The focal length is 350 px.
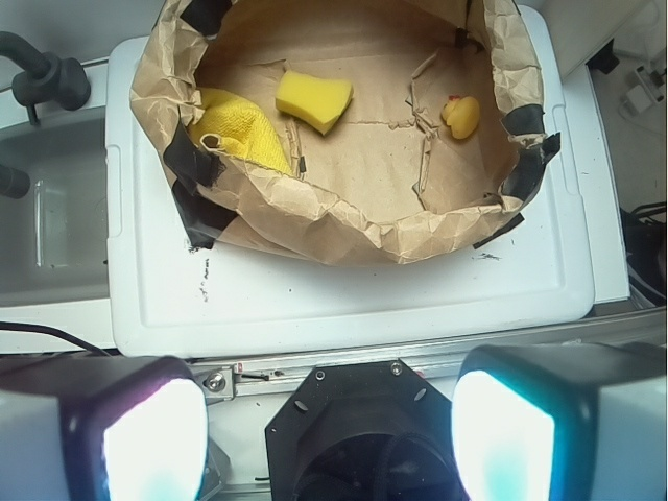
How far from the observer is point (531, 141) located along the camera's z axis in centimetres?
18.3

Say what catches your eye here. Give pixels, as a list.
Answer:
- yellow duck [460, 115]

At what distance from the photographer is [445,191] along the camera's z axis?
0.931 feet

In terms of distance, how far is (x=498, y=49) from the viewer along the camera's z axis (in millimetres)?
192

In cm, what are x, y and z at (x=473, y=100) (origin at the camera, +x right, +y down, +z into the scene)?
(12.8, -12.7, 27.5)

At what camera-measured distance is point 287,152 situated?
28.8 centimetres

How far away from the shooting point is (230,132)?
26.5cm

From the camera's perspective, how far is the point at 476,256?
0.293 m

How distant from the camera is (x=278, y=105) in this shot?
28.5 centimetres

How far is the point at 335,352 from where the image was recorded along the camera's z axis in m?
0.286
